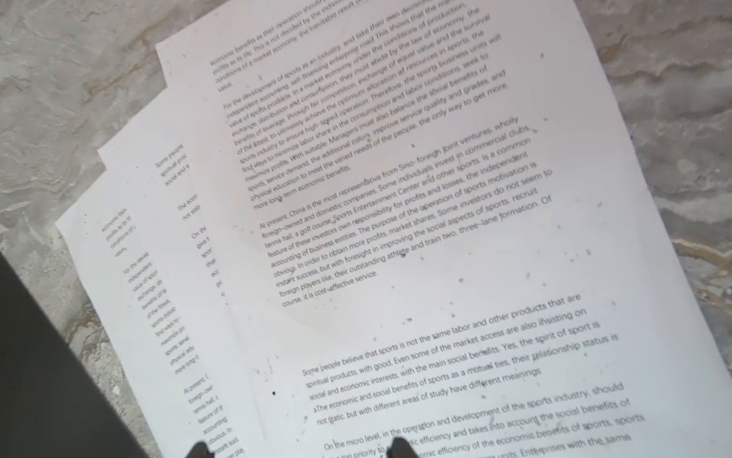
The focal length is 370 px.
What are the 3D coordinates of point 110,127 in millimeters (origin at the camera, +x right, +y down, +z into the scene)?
(-174, -65, 228)

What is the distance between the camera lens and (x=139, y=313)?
8.50 inches

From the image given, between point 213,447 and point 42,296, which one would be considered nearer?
point 213,447

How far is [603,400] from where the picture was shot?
7.37 inches

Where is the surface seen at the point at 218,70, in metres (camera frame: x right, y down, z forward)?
(-0.092, -0.091, 0.220)

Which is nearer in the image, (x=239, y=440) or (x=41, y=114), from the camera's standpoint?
(x=239, y=440)

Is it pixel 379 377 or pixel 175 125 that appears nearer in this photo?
pixel 379 377

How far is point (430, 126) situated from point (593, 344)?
12.2 cm

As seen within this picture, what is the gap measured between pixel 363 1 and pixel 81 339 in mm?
268

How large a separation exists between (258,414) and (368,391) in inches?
2.60

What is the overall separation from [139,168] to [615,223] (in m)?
0.262

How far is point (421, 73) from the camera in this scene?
20.6 cm

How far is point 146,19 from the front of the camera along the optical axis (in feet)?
0.752

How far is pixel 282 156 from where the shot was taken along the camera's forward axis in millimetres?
213

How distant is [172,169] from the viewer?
220mm

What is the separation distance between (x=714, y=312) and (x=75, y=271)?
347 millimetres

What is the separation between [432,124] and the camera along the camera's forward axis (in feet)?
0.669

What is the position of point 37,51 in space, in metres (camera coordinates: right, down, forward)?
(-0.241, -0.124, 0.239)

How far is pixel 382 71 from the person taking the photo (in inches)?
8.22

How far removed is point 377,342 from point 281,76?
151mm

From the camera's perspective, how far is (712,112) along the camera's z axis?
7.59 inches
